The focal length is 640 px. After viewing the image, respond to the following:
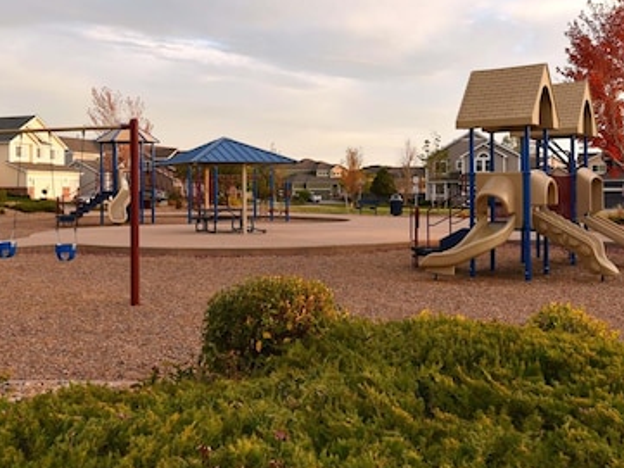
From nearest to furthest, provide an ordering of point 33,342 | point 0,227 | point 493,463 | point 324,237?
1. point 493,463
2. point 33,342
3. point 324,237
4. point 0,227

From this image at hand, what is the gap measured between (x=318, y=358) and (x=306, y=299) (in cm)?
73

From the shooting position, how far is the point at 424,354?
4.69 meters

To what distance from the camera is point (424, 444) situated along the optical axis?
11.7 ft

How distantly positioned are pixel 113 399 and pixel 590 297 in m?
9.64

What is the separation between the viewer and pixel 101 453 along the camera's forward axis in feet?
11.1

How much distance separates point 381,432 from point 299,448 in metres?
0.54

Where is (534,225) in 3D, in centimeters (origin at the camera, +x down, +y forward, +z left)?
(-22, 1430, -477)

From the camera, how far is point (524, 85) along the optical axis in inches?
536

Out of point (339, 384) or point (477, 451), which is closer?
point (477, 451)

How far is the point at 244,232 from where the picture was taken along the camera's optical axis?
23.4 meters

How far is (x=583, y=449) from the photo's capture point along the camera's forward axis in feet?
11.2

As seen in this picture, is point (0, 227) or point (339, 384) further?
point (0, 227)

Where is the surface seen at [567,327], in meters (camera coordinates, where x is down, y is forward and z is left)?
(0.78, 5.74, -2.16)

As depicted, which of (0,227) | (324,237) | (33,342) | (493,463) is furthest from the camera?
(0,227)

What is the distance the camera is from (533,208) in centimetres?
1430

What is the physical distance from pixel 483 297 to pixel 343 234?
11630 mm

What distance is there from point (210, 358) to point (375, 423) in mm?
2220

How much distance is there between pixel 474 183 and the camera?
14.4m

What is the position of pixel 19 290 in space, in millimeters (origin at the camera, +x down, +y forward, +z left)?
(1043, 11492, 5347)

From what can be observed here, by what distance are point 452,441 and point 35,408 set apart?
240cm

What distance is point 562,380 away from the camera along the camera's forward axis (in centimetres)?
434

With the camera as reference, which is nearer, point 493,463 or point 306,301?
point 493,463
